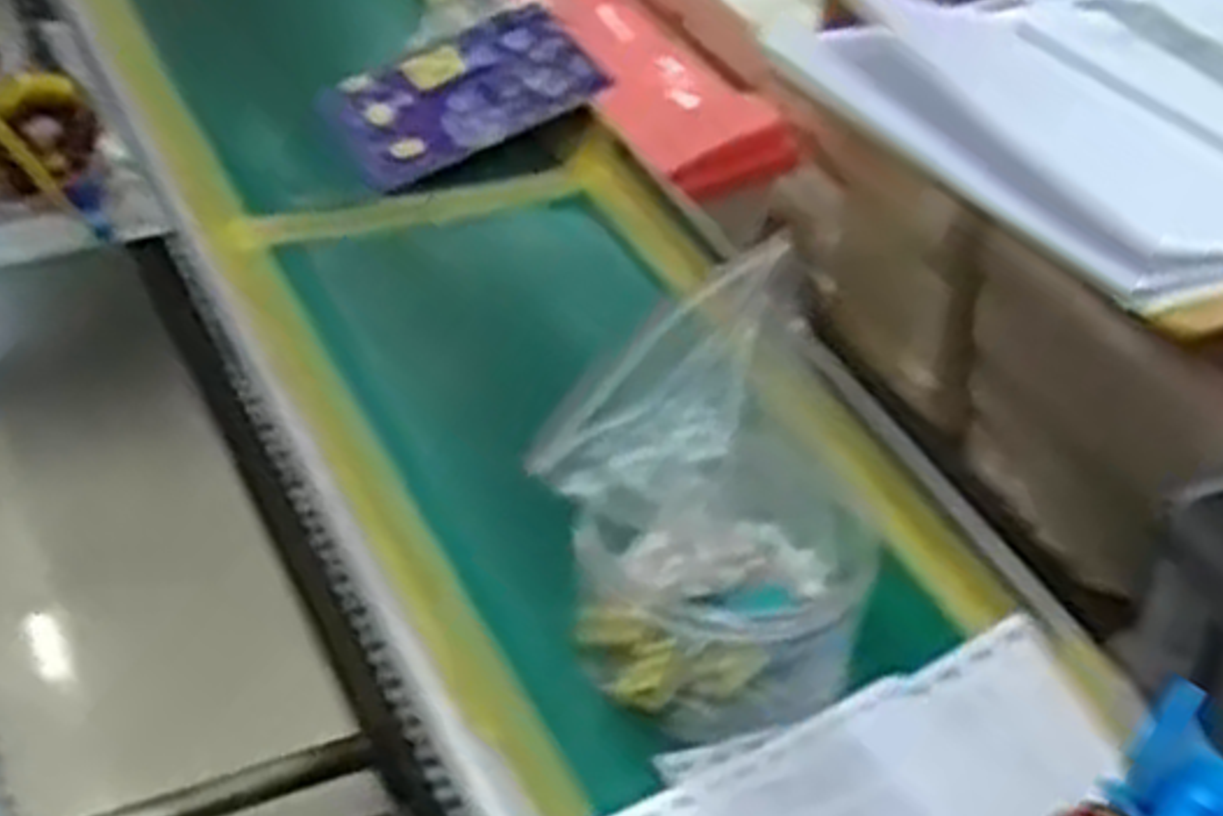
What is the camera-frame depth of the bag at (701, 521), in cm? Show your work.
Edges: (653, 314), (775, 729)
Actual span across the line of sight: about 14.1 cm
Span in pixels = sqrt((775 - 653)^2 + (729 - 314)^2) = 433 px
Focal length: about 1780 px
Distance = focal length * actual span / span in pixels = 1780 * 14.1 / 433 = 58.0 cm
